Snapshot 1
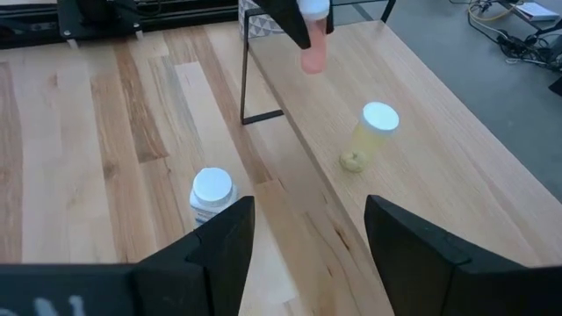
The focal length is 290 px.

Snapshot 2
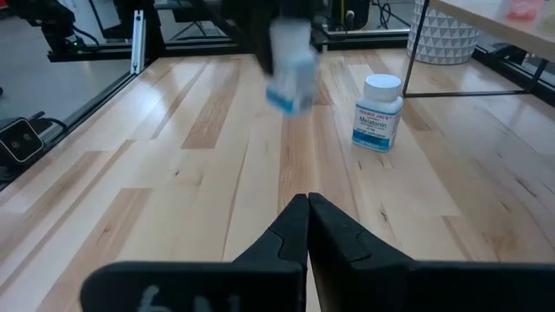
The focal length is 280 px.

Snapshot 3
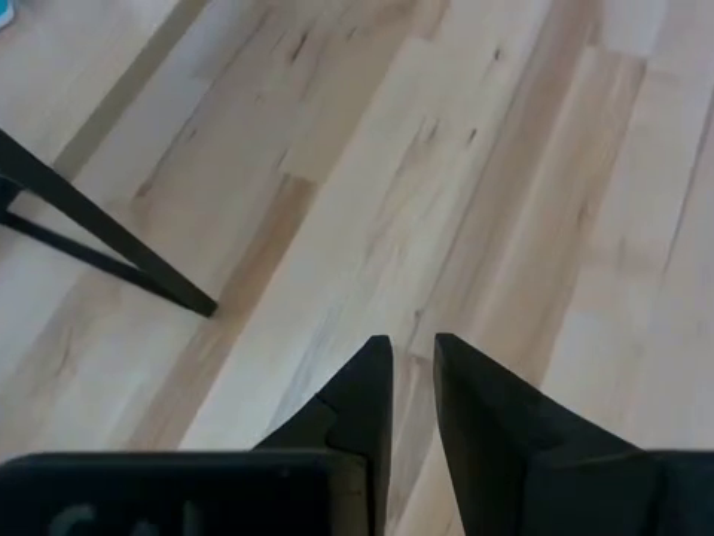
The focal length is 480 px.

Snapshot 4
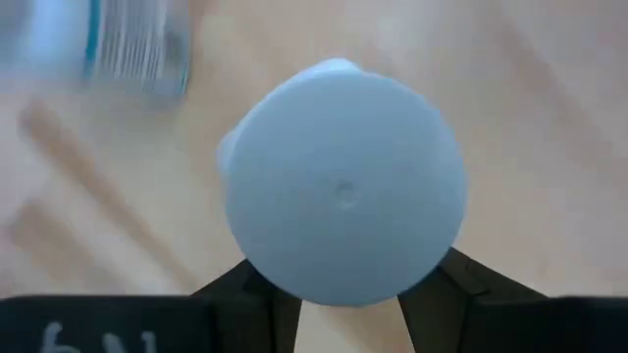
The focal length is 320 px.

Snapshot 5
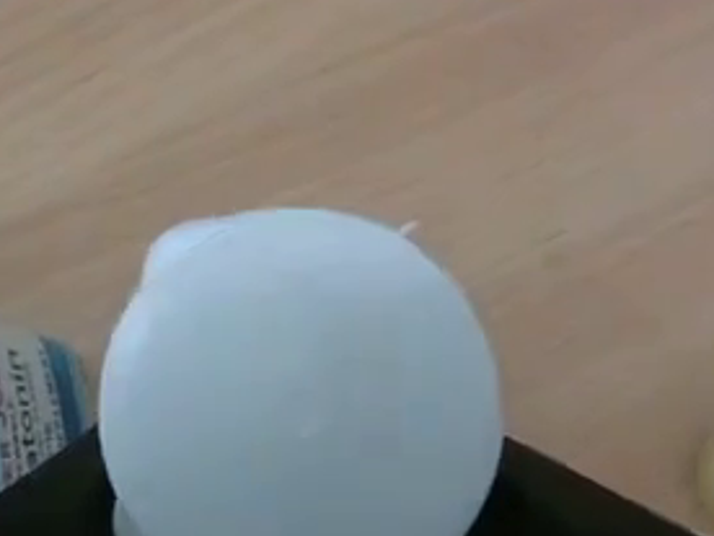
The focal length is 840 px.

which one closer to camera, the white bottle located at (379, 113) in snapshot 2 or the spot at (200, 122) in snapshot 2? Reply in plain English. That's the white bottle located at (379, 113) in snapshot 2.
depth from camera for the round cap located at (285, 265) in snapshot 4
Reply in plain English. Close to 0.061 m.
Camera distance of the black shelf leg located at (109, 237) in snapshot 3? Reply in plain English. Depth: 0.216 m.
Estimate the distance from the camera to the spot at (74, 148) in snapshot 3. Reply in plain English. Somewhere near 0.188 m.
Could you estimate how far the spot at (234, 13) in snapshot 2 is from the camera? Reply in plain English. Approximately 0.217 m.
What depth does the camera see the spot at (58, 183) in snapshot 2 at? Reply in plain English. Roughly 0.324 m.
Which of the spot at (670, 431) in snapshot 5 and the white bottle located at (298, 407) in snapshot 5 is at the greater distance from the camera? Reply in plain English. The spot at (670, 431) in snapshot 5 is more distant.
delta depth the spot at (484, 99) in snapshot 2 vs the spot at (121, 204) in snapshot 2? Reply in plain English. 0.159 m more distance.
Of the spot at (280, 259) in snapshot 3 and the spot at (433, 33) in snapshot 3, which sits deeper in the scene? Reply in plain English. The spot at (433, 33) in snapshot 3 is farther.
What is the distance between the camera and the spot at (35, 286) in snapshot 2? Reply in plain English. About 0.224 m.
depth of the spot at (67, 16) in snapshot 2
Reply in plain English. Close to 0.697 m.
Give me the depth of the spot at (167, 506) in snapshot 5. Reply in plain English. Around 0.074 m.
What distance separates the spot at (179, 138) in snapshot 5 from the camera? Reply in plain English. It's about 0.173 m away.
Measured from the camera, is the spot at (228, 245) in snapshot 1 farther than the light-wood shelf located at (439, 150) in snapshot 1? nope
